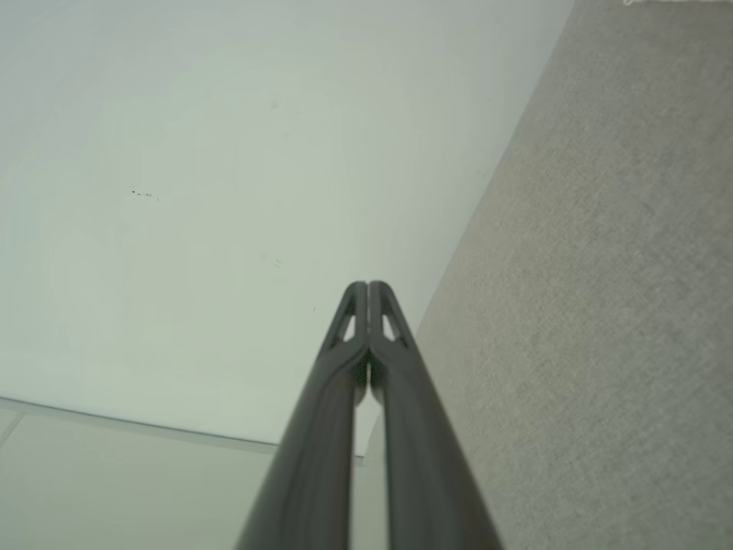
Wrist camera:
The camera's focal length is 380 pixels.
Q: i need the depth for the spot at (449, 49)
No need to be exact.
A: 506 mm
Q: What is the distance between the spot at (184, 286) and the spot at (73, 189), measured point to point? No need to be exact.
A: 261 mm
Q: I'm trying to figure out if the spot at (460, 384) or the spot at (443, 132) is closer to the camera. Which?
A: the spot at (460, 384)
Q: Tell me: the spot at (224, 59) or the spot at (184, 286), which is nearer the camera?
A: the spot at (224, 59)
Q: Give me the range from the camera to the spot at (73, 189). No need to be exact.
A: 658 mm
